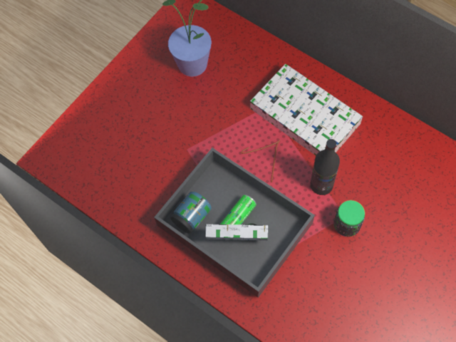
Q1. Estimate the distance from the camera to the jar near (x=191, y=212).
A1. about 2.20 m

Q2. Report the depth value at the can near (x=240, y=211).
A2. about 2.23 m

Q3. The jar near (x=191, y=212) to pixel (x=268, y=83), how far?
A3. about 0.55 m

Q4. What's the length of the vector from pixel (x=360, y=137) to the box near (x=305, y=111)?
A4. about 0.21 m

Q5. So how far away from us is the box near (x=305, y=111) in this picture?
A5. about 2.37 m

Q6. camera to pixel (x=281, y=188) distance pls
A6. about 2.32 m

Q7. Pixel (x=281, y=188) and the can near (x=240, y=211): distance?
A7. about 0.18 m

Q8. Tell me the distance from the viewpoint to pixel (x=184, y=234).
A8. about 2.26 m

